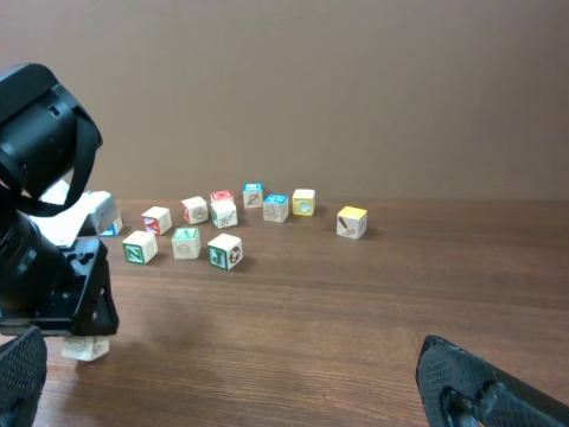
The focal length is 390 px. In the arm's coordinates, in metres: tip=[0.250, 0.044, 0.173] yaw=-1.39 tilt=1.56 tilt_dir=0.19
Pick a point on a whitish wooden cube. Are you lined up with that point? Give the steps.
Whitish wooden cube: pixel (227, 249)
Spot straight below the gripper: below the image
Error right in the image ≈ -0.022 m
Error up in the image ≈ 0.319 m
Image right, in the arm's axes = (cos(yaw), sin(yaw)) = (cos(-1.39), sin(-1.39)) = (0.180, -0.984)
Image up, in the arm's axes = (-sin(yaw), cos(yaw)) = (0.984, 0.180)
Move = error right × image right + error up × image up = -0.022 × (0.180, -0.984) + 0.319 × (0.984, 0.180) = (0.310, 0.079) m
Goal = tip + move = (0.250, 0.044) + (0.310, 0.079) = (0.560, 0.123) m
Length of the move = √(0.310² + 0.079²) = 0.320 m
Lined up (within 0.02 m)? 0.320 ≥ 0.02, so no
